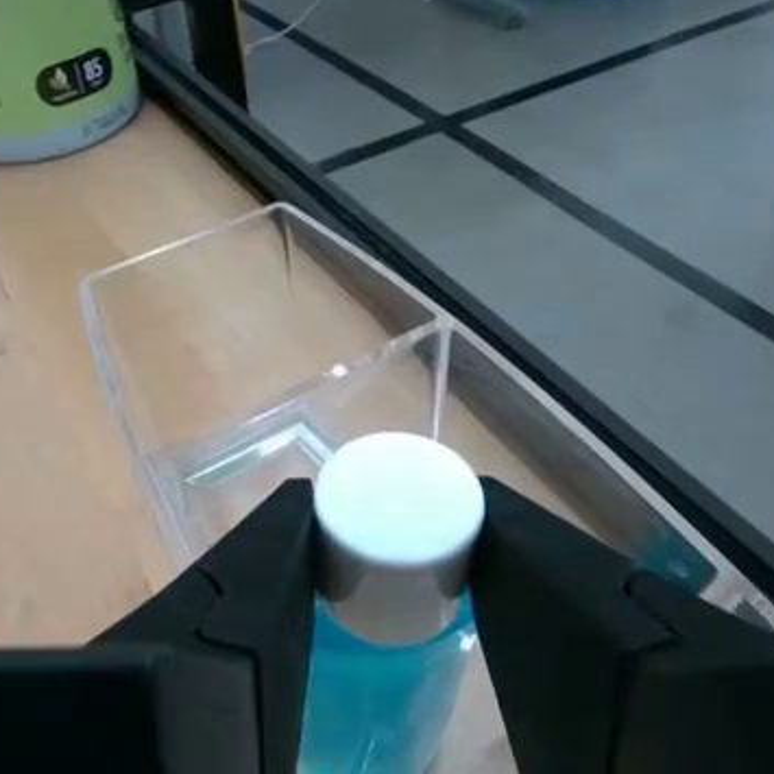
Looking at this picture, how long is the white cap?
2.9 cm
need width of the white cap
1.9 cm
